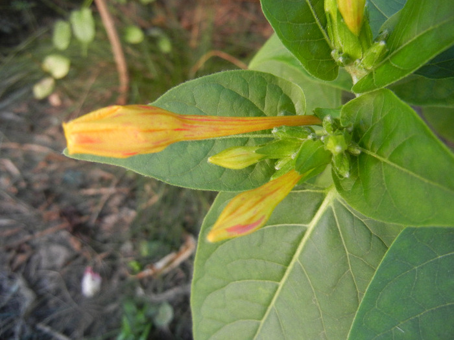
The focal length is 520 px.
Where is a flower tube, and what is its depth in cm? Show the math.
Pixel: (158, 128)
Opposite edges: (65, 134), (320, 120)
Span in the image = sqrt((320 - 65)^2 + (134 - 120)^2) = 255 px
Actual span: about 4.0 cm
Distance = focal length * actual span / span in the image = 520 * 4.0 / 255 = 8.2 cm
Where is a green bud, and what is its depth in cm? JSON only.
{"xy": [237, 157], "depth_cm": 9.0}
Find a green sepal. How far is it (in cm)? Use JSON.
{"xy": [279, 148], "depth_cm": 9.1}
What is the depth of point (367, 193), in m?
0.08
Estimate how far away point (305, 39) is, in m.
0.09
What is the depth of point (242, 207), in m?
0.09
